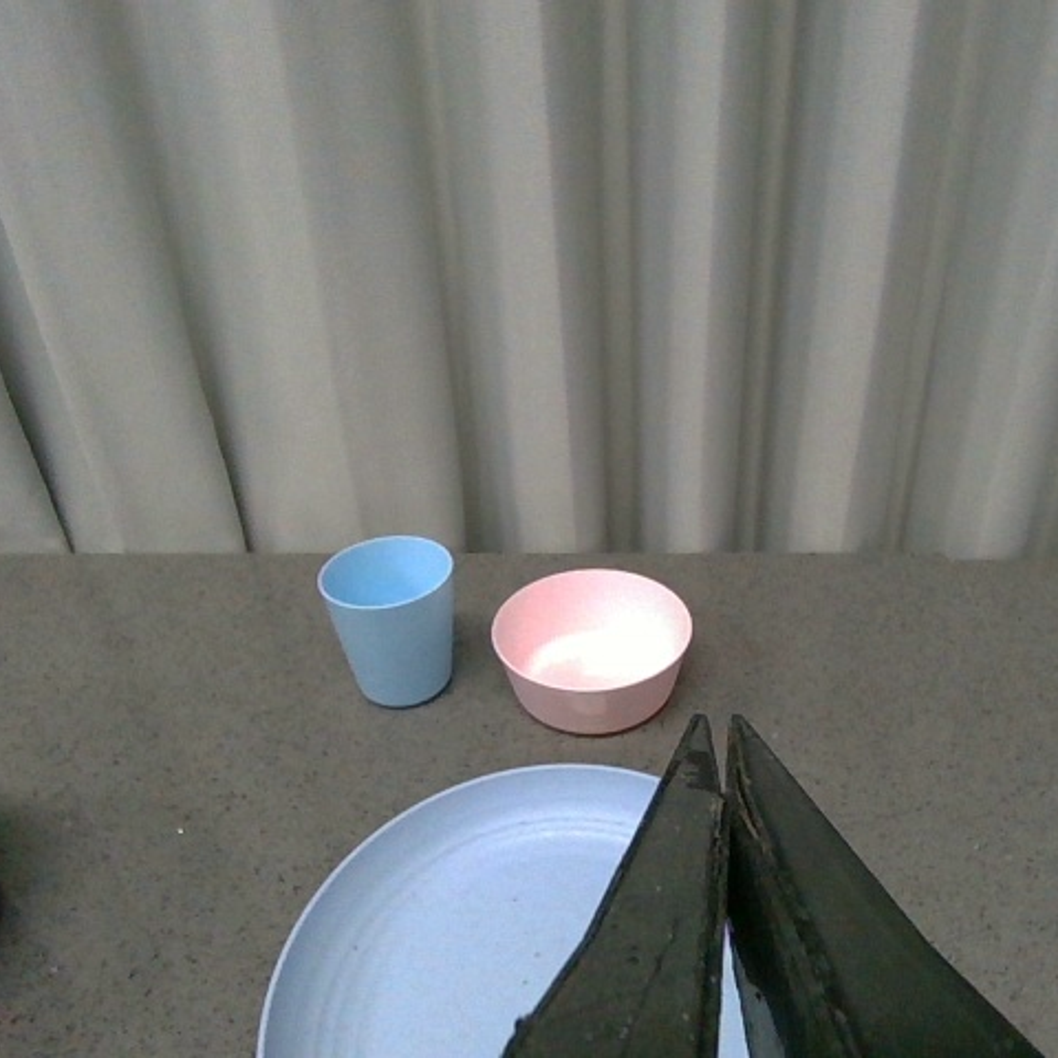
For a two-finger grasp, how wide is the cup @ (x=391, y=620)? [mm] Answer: 68 millimeters.
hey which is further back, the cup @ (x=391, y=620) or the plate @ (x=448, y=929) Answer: The cup.
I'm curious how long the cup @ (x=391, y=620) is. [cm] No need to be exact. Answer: 10 centimeters.
